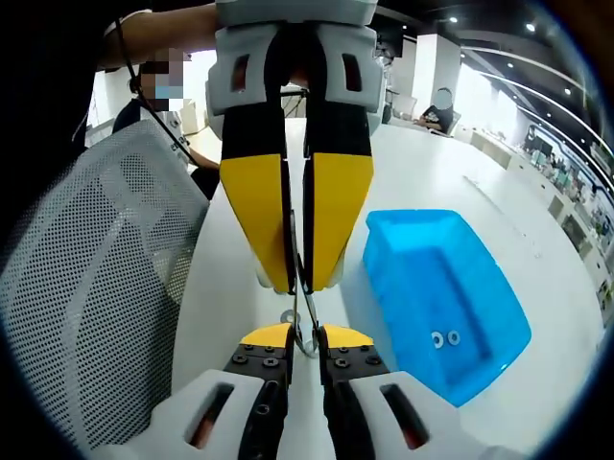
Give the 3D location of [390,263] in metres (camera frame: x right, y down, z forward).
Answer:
(0.060, 0.021, 0.140)

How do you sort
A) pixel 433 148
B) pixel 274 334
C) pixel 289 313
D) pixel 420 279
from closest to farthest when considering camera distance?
1. pixel 274 334
2. pixel 289 313
3. pixel 420 279
4. pixel 433 148

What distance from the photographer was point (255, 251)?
0.207ft

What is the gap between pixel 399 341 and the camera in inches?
4.83

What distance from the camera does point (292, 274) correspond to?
0.224 ft

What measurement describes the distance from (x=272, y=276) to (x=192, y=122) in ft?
14.128

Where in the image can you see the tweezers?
(311, 308)

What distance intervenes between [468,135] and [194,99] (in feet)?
16.059

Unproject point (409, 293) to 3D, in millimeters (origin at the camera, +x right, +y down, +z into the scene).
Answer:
(65, 39, 117)

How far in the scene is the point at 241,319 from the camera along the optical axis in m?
0.149

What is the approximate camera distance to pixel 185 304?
15.2 cm

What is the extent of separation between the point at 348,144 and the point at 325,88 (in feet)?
0.085

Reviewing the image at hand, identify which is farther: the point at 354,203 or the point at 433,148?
the point at 433,148

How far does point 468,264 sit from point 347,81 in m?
0.204

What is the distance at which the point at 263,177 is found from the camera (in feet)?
0.197

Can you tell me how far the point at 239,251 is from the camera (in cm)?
20.3

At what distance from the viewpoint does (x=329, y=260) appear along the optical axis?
0.216ft

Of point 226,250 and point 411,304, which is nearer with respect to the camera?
point 411,304
